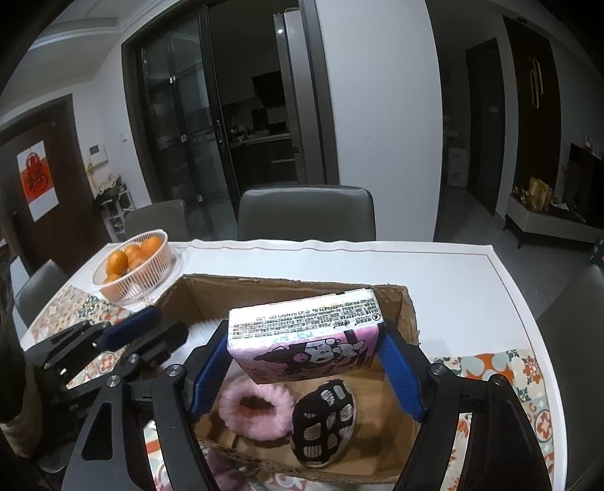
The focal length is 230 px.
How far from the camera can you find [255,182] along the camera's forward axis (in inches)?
133.83

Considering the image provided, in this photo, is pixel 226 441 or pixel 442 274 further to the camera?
pixel 442 274

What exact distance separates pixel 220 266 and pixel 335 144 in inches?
37.73

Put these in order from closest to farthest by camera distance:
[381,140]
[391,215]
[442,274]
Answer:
[442,274]
[381,140]
[391,215]

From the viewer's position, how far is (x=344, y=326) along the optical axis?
0.10 m

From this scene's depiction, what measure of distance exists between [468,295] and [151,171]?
2146mm

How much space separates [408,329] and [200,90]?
1746mm

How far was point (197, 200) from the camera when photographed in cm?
167.8

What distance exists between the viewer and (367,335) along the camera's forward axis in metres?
0.10

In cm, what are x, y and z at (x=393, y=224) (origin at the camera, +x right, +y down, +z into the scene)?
(53.0, -21.6, 132.7)

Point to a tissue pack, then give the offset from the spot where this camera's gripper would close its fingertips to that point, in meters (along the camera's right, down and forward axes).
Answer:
(306, 332), offset (-0.001, -0.006, -0.034)

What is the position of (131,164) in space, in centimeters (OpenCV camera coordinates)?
(-149.1, -82.1, 146.5)

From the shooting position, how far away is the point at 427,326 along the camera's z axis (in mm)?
308

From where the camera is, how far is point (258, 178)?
11.001ft

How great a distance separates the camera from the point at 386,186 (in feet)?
3.95

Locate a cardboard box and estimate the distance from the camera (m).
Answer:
(410, 314), 0.156 m

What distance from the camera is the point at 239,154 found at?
3049 millimetres

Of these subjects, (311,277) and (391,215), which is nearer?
(311,277)

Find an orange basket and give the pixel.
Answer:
[132, 269]

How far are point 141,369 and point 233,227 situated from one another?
179.7 centimetres
